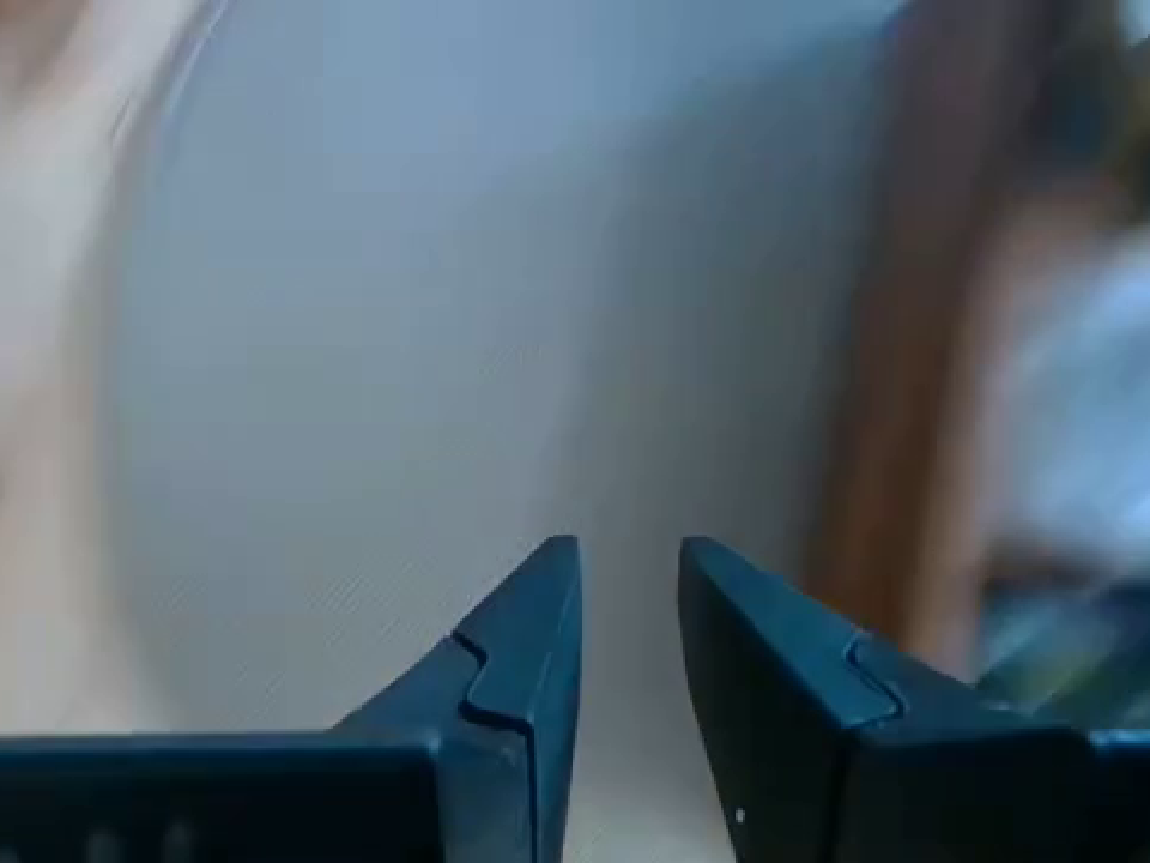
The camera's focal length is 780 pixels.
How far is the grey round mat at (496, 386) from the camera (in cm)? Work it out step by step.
True span ≈ 16.5 cm
Endpoints: (107, 314), (820, 447)
Apparent span = √((820 - 107)² + (447 - 314)²) = 725 px
Depth = focal length · true span / apparent span = 780 · 16.5 / 725 = 17.8 cm
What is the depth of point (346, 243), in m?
0.167
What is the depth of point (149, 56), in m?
0.158
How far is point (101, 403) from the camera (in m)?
0.148
